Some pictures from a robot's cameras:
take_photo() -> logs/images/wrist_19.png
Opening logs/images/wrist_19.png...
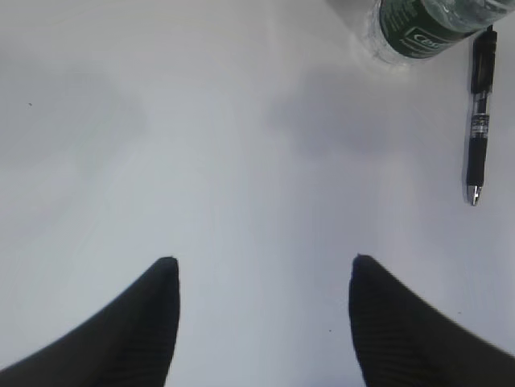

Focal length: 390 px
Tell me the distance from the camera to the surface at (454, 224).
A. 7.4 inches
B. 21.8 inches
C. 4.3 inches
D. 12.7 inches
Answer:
D
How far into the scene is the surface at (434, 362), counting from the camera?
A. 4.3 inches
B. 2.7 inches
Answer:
B
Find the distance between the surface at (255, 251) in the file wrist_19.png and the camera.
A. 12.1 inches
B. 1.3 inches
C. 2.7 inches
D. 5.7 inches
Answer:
A
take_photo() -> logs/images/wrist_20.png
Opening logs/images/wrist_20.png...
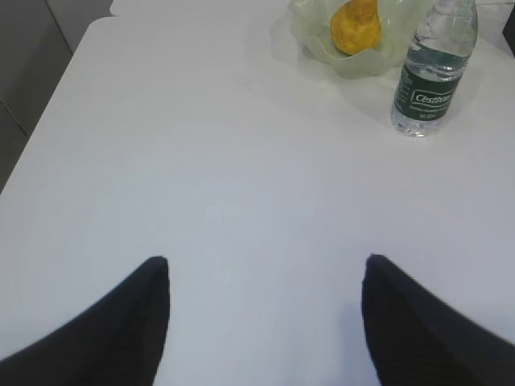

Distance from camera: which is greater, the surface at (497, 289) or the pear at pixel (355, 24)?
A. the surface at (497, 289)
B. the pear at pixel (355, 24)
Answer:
B
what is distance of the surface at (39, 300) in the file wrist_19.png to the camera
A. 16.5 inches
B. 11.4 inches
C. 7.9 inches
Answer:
B
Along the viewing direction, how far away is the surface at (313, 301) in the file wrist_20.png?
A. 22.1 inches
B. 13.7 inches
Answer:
B
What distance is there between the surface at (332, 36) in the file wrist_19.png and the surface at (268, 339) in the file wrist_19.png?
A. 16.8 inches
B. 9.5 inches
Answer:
B
